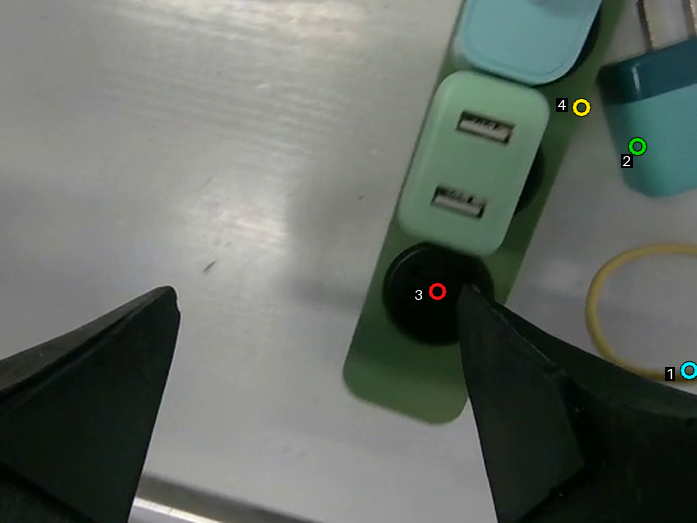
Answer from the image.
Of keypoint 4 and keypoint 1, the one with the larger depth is keypoint 1.
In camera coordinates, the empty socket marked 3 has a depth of 0.18 metres.
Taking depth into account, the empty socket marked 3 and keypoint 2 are 0.08 metres apart.
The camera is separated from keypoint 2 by 0.17 metres.
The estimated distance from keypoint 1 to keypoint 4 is 0.11 metres.
